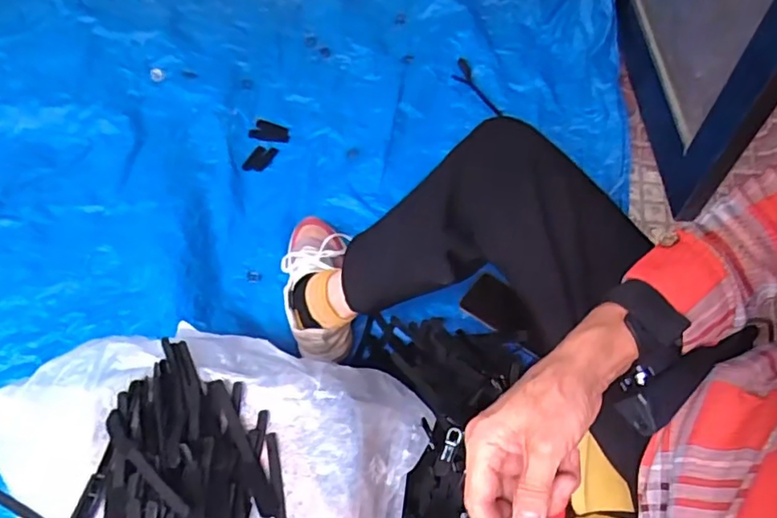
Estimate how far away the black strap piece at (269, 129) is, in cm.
101.4
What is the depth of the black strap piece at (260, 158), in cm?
99.4
